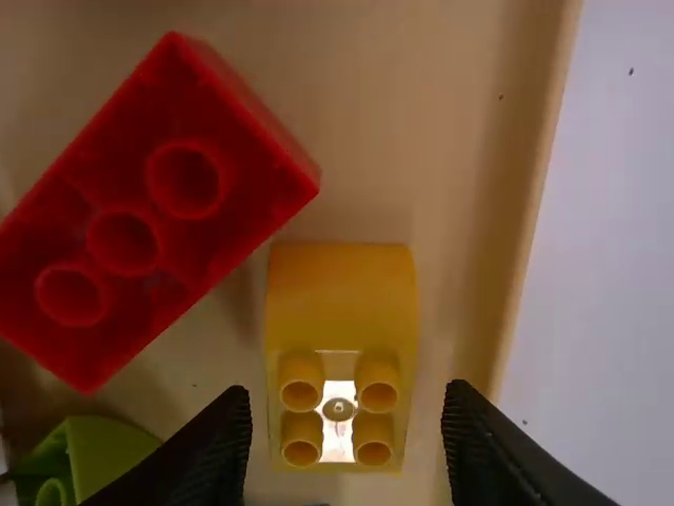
Tell me how far into the scene the paler yellow block sits, measured from the camera.
1: 15 cm 2: 8 cm
=> 2: 8 cm
What's the real length of the paler yellow block, longest dimension?
1: 3 cm 2: 5 cm
=> 2: 5 cm
Tell me if the paler yellow block would slide into a 1 cm opening without touching the sides.
1: Yes 2: No
=> 2: No
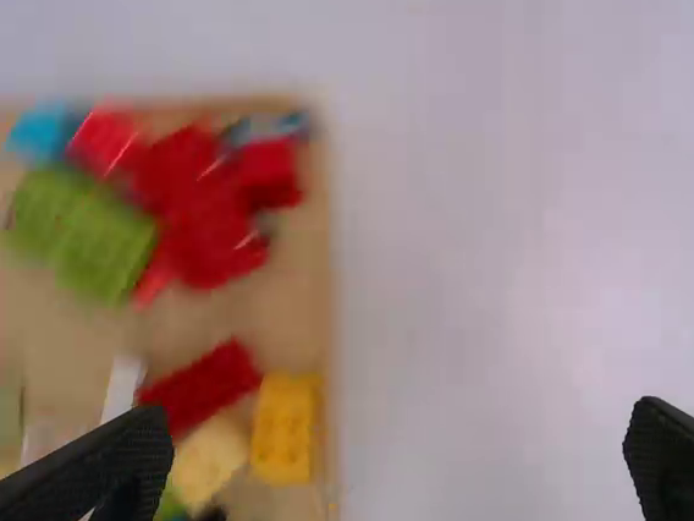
Tell me how far into the scene the pale yellow block at (x=214, y=451) sits, measured from the camera.
1: 40 cm 2: 27 cm
=> 2: 27 cm
What's the real length of the pale yellow block at (x=214, y=451), longest dimension?
1: 5 cm 2: 18 cm 3: 9 cm 4: 3 cm
=> 1: 5 cm
Tell me if the pale yellow block at (x=214, y=451) would slide into a 4.6 cm opening without touching the sides.
1: No 2: Yes
=> 2: Yes
